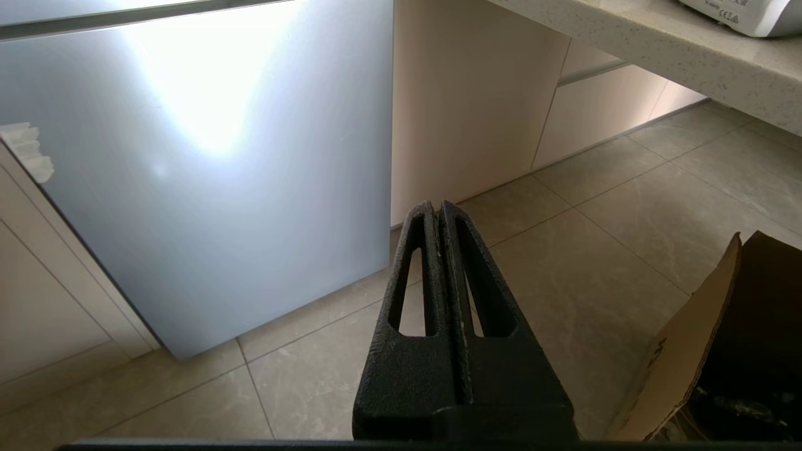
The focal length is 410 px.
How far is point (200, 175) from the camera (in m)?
0.73
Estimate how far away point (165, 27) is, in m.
0.57
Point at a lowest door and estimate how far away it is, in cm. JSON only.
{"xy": [206, 157], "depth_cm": 71.8}
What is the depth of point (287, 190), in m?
0.85
